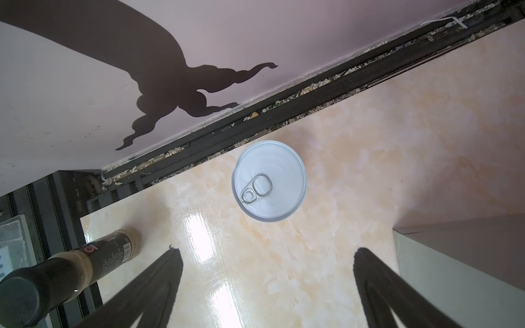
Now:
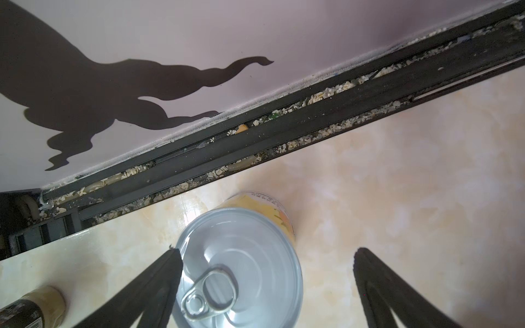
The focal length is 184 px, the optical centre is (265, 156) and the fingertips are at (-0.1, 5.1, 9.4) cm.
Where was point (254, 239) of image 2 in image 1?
[279, 157]
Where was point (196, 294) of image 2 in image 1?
[249, 190]
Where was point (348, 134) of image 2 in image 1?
[327, 109]
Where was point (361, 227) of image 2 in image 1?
[340, 166]
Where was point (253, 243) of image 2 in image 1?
[278, 159]
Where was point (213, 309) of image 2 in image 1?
[259, 196]
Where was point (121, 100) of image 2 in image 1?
[187, 92]
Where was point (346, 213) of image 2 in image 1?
[329, 158]
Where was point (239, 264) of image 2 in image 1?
[271, 172]
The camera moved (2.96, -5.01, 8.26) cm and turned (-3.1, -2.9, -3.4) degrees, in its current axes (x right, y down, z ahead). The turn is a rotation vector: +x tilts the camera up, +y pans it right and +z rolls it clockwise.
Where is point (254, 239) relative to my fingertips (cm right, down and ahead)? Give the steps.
In image 1: (279, 157)
Lens distortion: small
With the camera's turn undone = (279, 157) rotated by (3.1, 2.9, 3.4) degrees = (289, 148)
Parallax in y = 148 - 239 = -91 px
Pixels from centre = 148 - 156 = -8 px
Depth = (focal length * move down - pixels from centre * move ahead) / parallax = (184 * (-5.01) - (-8) * 8.26) / (-91) = (-921.84 - (-66.08)) / (-91) = -855.76 / (-91) = 9.4 cm
Right of the camera ≈ -0.5 cm
Down from the camera ≈ 4.0 cm
Offset = (right, down, depth) - fingertips = (-0.5, 4.0, 9.4) - (-0.1, 5.1, 9.4) = (-0.4, -1.1, 0.0) cm
Between the fingers? yes
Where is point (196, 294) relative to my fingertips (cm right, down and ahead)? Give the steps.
In image 1: (249, 190)
Lens distortion: small
With the camera's turn undone = (249, 190) rotated by (3.1, 2.9, 3.4) degrees = (257, 179)
Parallax in y = 179 - 294 = -115 px
Pixels from centre = 179 - 156 = 23 px
Depth = (focal length * move down - pixels from centre * move ahead) / parallax = (184 * (-5.01) - 23 * 8.26) / (-115) = (-921.84 - 189.98) / (-115) = -1111.82 / (-115) = 9.7 cm
Right of the camera ≈ -3.6 cm
Down from the camera ≈ 6.8 cm
Offset = (right, down, depth) - fingertips = (-3.6, 6.8, 9.7) - (-0.1, 5.1, 9.4) = (-3.5, 1.7, 0.3) cm
Between the fingers? maybe
